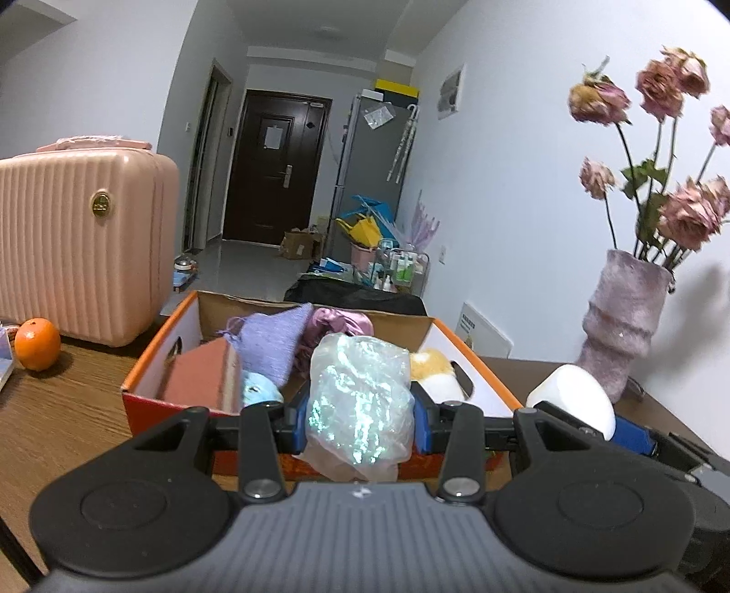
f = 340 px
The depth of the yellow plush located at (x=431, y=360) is 365 mm.
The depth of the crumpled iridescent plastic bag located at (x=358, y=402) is 121 mm.
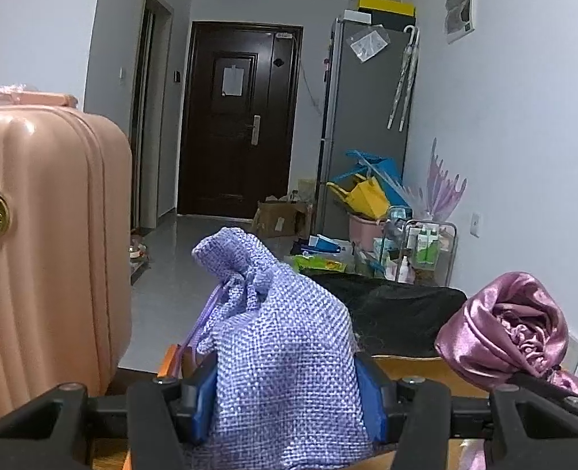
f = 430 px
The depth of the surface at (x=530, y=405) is 83 mm.
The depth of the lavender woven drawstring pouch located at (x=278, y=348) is 127 mm.
